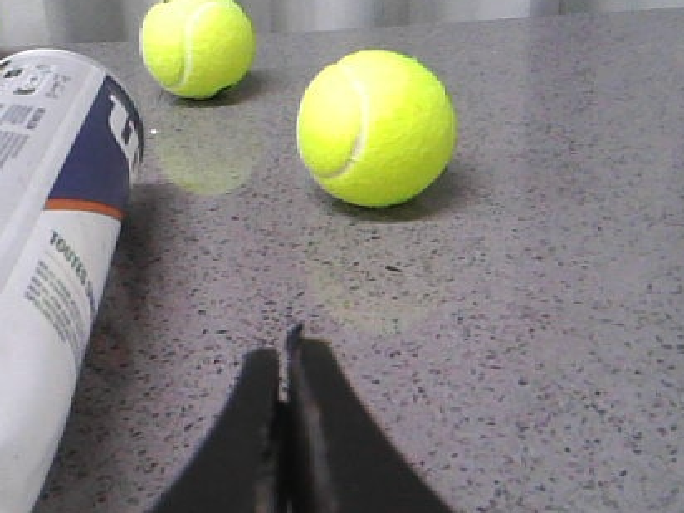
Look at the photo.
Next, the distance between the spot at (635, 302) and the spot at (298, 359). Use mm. That's roughly 200 mm.
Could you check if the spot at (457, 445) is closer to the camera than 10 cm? no
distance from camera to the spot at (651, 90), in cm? Estimated at 46.3 cm.
